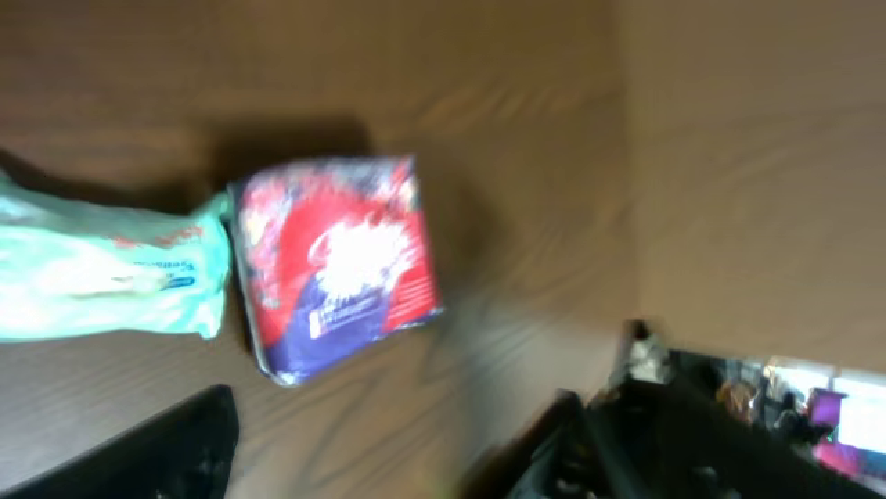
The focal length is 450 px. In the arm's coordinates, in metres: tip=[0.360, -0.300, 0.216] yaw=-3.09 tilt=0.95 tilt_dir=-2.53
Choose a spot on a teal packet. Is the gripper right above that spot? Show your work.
Teal packet: pixel (108, 268)
Going straight down, the gripper lands at: (147, 313)
Error right in the image ~ -0.018 m
Error up in the image ~ 0.023 m
Image right, in the arm's axes = (cos(yaw), sin(yaw)) = (cos(-3.09), sin(-3.09)) = (-0.999, -0.052)
Image up, in the arm's axes = (-sin(yaw), cos(yaw)) = (0.052, -0.999)
Move = error right * image right + error up * image up = -0.018 * (-0.999, -0.052) + 0.023 * (0.052, -0.999) = (0.019, -0.022) m
Target = tip + move = (0.360, -0.300) + (0.019, -0.022) = (0.379, -0.322) m
Length of the move = sqrt(0.019**2 + (-0.022)**2) = 0.029 m
Lined up (within 0.02 m)? 0.029 >= 0.02, so no
